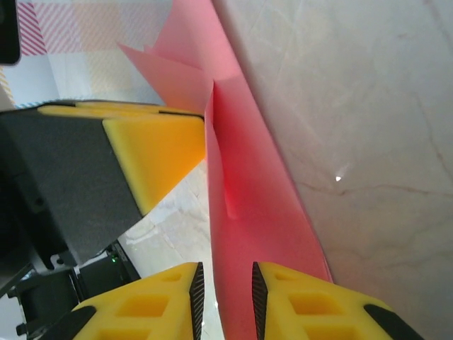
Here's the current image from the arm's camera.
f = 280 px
Please state the horizontal and vertical adjustment that aligns the gripper's axis with the paper at pixel [248, 199]. A rough figure will do.
Right 8 millimeters and up 12 millimeters.

Please estimate how far the paper at pixel [248, 199] lies ahead of the gripper tips along its pointing axis. A rough figure will do.
Around 29 millimeters.

